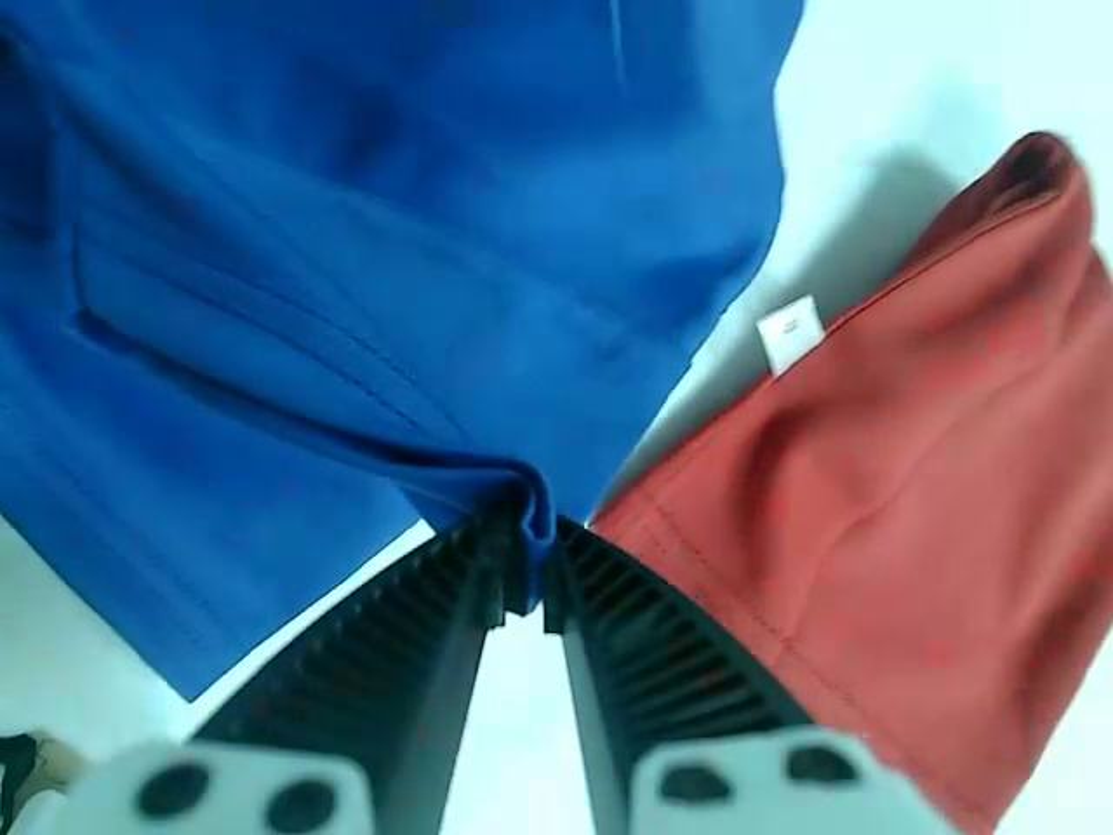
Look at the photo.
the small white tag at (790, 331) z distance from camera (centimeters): 20
